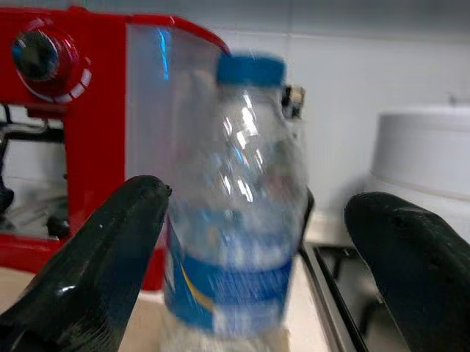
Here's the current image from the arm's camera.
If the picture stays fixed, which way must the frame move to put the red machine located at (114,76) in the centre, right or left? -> left
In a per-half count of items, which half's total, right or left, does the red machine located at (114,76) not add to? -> right
